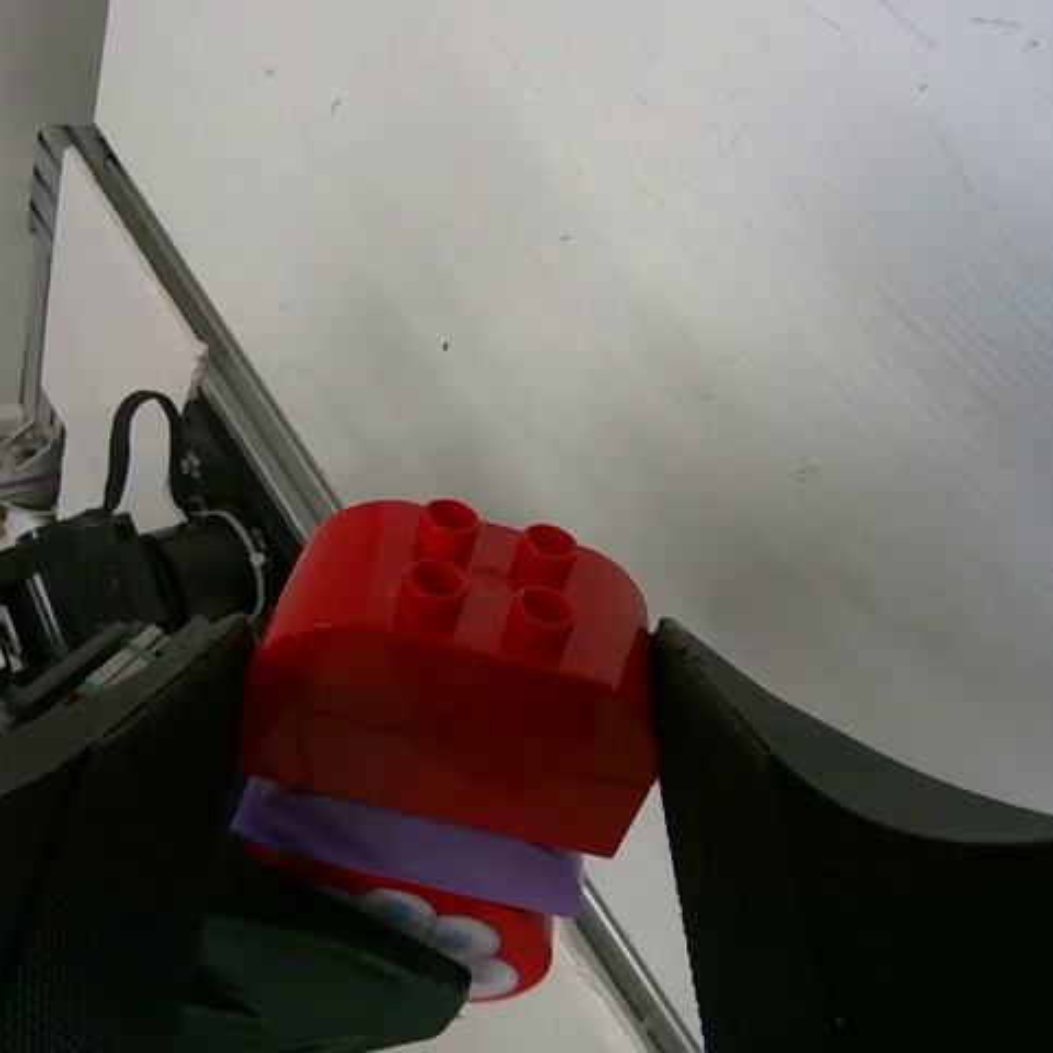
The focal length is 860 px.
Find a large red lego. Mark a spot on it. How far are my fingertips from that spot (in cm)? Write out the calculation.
Where the fingertips would meet: pixel (453, 635), depth: about 14.9 cm
Large red lego: pixel (448, 670), depth: about 12.2 cm
Ahead = object depth - fingertip depth = 12.2 - 14.9 = -2.7 cm
Right of the fingertips: about 0.0 cm
Down from the fingertips: about 0.2 cm
Total distance = sqrt(ahead^2 + right^2 + down^2) = sqrt((-2.7)^2 + 0.0^2 + 0.2^2) = 2.7 cm
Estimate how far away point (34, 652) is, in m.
0.39
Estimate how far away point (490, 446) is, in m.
0.35
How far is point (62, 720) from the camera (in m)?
0.10
